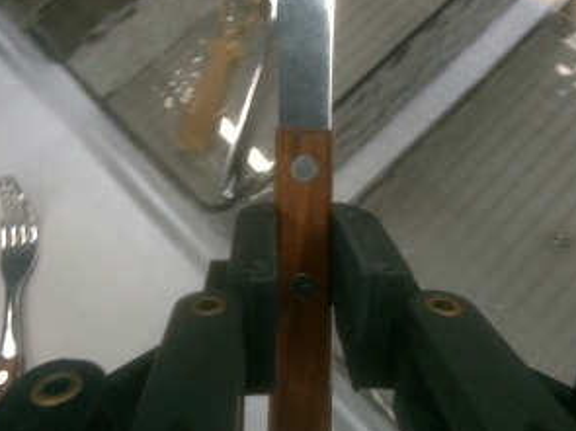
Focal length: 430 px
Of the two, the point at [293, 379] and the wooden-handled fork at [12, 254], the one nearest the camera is the point at [293, 379].
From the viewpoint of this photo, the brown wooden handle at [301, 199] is 0.086 m away.
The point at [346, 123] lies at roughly 0.258 m from the camera.
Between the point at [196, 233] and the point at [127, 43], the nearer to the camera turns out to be the point at [196, 233].
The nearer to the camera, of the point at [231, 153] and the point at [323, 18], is the point at [323, 18].
